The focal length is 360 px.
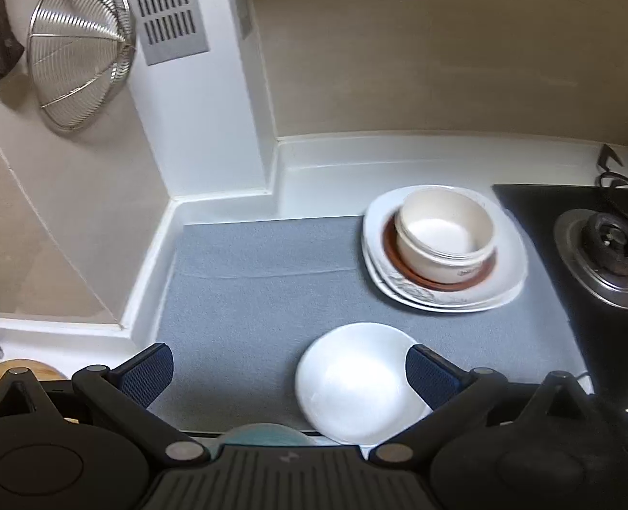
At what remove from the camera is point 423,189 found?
0.42m

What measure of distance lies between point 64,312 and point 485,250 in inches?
18.56

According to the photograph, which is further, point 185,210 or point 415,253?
point 185,210

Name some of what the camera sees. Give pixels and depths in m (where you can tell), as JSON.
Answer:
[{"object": "grey mat", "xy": [254, 286], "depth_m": 0.424}, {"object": "white bowl", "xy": [357, 382], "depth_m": 0.328}, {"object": "gas hob", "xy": [610, 262]}, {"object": "brown saucer", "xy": [448, 287], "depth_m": 0.377}, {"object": "cream bowl", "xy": [446, 240]}, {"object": "wire strainer", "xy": [79, 55]}]

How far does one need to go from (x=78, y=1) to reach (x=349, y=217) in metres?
0.42

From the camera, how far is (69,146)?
0.848 feet

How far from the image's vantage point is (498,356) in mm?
335

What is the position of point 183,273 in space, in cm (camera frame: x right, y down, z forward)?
(-16.6, 2.3, 43.4)

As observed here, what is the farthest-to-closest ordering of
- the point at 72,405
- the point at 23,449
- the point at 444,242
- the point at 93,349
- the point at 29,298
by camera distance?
the point at 444,242
the point at 93,349
the point at 29,298
the point at 72,405
the point at 23,449

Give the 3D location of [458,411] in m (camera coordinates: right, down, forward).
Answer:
(0.035, 0.037, 0.075)

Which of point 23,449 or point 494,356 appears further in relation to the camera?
point 494,356

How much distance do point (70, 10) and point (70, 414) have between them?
29.8 centimetres

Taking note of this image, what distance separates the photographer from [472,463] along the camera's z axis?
5.3cm

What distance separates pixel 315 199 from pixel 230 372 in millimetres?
296

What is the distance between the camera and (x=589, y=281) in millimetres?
378

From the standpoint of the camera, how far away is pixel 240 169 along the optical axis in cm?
46.0

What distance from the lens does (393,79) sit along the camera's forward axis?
0.50 meters

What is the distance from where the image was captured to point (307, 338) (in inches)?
14.79
